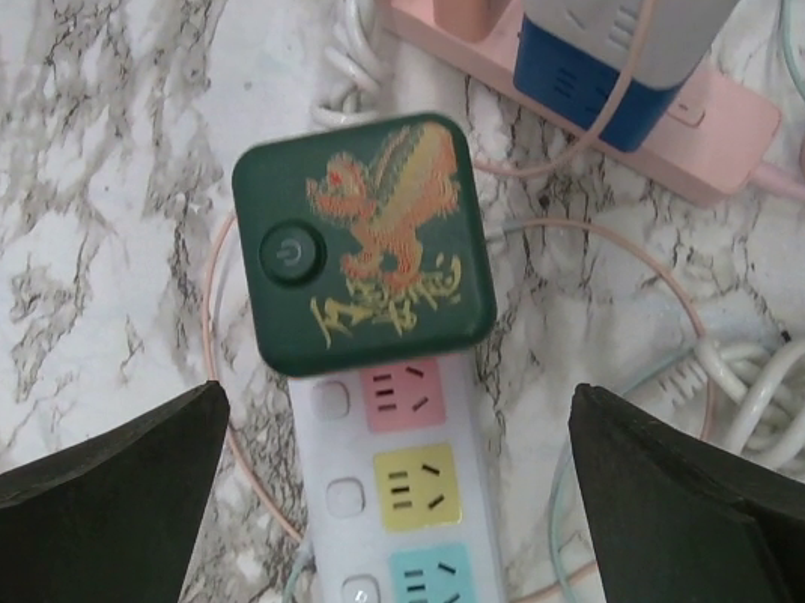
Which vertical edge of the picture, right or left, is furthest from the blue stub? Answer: left
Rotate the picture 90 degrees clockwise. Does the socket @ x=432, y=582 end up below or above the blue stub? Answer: above
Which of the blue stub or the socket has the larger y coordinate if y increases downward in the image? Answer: the socket
